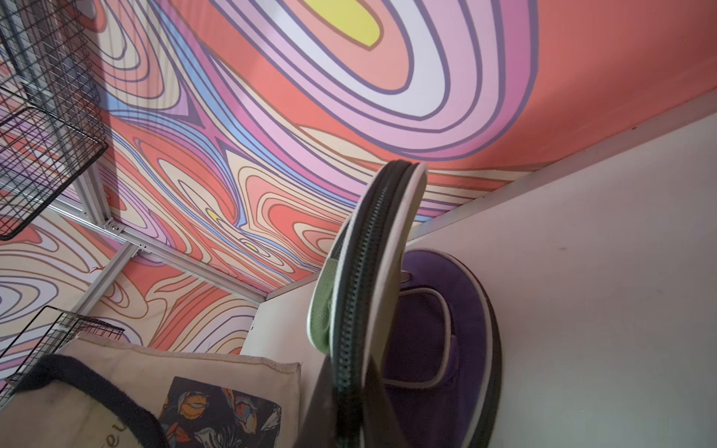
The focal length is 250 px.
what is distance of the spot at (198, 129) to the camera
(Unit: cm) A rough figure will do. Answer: Around 35 cm.
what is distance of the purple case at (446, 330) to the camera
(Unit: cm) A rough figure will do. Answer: Around 20 cm.
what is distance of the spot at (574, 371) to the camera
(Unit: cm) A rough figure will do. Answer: Around 14 cm.
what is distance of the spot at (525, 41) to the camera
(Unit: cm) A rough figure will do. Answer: Around 18 cm.
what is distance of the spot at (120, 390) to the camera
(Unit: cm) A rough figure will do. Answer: Around 21 cm.
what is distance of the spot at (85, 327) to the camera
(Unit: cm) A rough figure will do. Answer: Around 57 cm.
